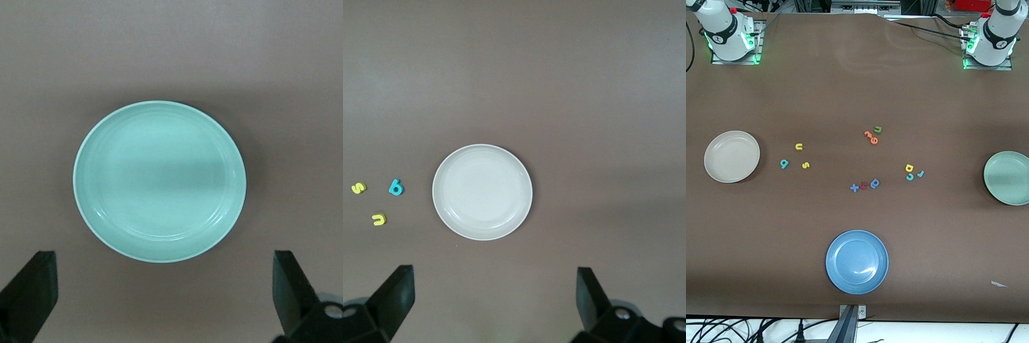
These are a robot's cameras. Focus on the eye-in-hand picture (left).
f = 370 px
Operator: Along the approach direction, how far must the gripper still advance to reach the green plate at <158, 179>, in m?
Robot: 0.273 metres
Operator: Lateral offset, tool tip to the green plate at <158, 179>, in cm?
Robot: 2.7 centimetres left
